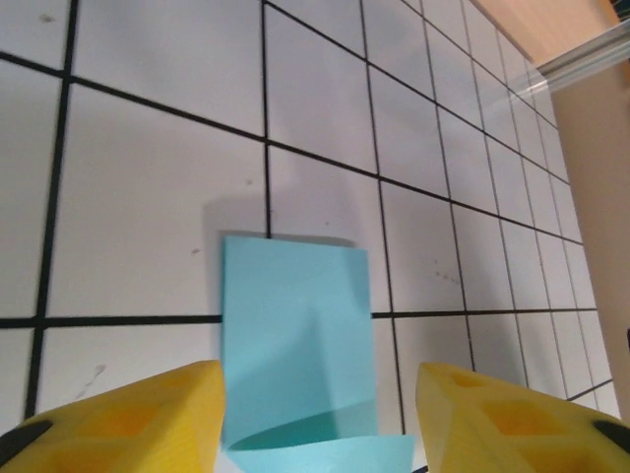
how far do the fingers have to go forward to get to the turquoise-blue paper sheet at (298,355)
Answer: 0.089 metres
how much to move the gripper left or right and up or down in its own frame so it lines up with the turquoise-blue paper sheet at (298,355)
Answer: left: 0.010 metres / down: 0.075 metres
